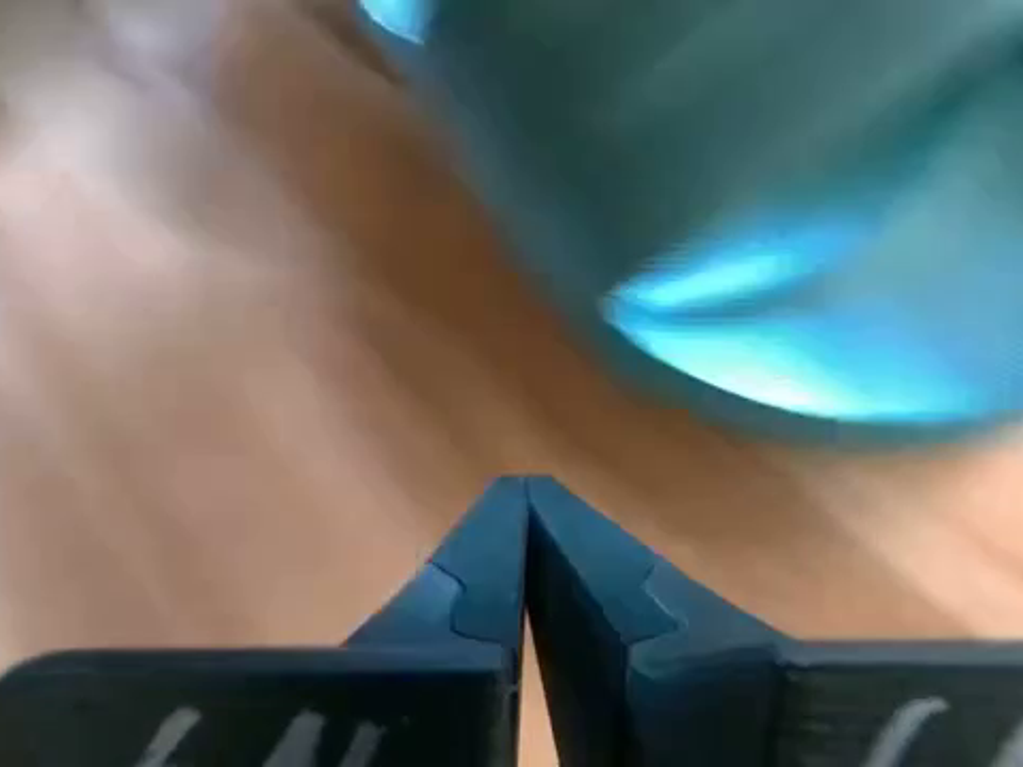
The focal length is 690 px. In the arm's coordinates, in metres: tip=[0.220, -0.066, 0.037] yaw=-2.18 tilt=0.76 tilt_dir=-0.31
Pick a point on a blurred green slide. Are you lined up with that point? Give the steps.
Blurred green slide: at (791, 235)
Spot straight below the gripper: (568, 538)
Gap right in the image: about 0.054 m
Gap up in the image: about 0.064 m
Image right, in the arm's axes = (cos(yaw), sin(yaw)) = (cos(-2.18), sin(-2.18)) = (-0.572, -0.820)
Image up, in the arm's axes = (-sin(yaw), cos(yaw)) = (0.820, -0.572)
Move = gap right * image right + gap up * image up = 0.054 * (-0.572, -0.820) + 0.064 * (0.820, -0.572) = (0.022, -0.081) m
New position = tip + move = (0.220, -0.066) + (0.022, -0.081) = (0.242, -0.147) m
Length of the move = sqrt(0.022^2 + (-0.081)^2) = 0.084 m
Lined up (within 0.02 m)? 0.084 >= 0.02, so no
